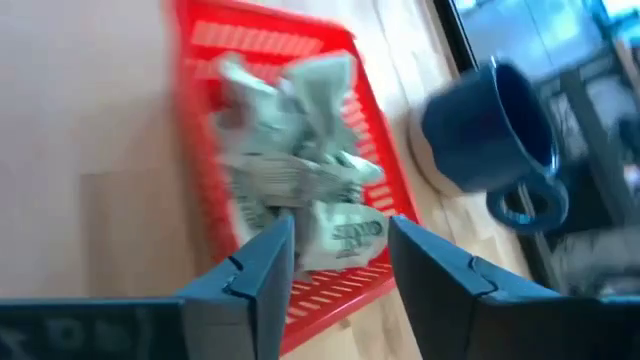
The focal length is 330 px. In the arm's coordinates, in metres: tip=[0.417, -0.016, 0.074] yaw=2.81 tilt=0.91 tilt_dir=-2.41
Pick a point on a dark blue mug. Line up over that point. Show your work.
Dark blue mug: at (483, 145)
Where the gripper would land: (251, 265)
Error right in the image ≈ 0.157 m
Error up in the image ≈ 0.095 m
Image right, in the arm's axes = (cos(yaw), sin(yaw)) = (cos(2.81), sin(2.81)) = (-0.946, 0.326)
Image up, in the arm's axes = (-sin(yaw), cos(yaw)) = (-0.326, -0.946)
Move = error right * image right + error up * image up = 0.157 * (-0.946, 0.326) + 0.095 * (-0.326, -0.946) = (-0.179, -0.039) m
Goal = tip + move = (0.417, -0.016) + (-0.179, -0.039) = (0.238, -0.055) m
Distance to move = sqrt((-0.179)^2 + (-0.039)^2) = 0.183 m
Lined up already (within 0.02 m)? 0.183 >= 0.02, so no
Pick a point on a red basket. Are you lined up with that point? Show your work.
Red basket: at (274, 36)
Where the gripper would land: (251, 265)
Error right in the image ≈ -0.017 m, ignoring height (the point only appears right of the landing spot because of the viewpoint)
Error up in the image ≈ 0.116 m
Image right, in the arm's axes = (cos(yaw), sin(yaw)) = (cos(2.81), sin(2.81)) = (-0.946, 0.326)
Image up, in the arm's axes = (-sin(yaw), cos(yaw)) = (-0.326, -0.946)
Move = error right * image right + error up * image up = -0.017 * (-0.946, 0.326) + 0.116 * (-0.326, -0.946) = (-0.022, -0.115) m
Goal = tip + move = (0.417, -0.016) + (-0.022, -0.115) = (0.395, -0.131) m
Distance to move = sqrt((-0.022)^2 + (-0.115)^2) = 0.117 m
Lined up (within 0.02 m)? 0.117 >= 0.02, so no
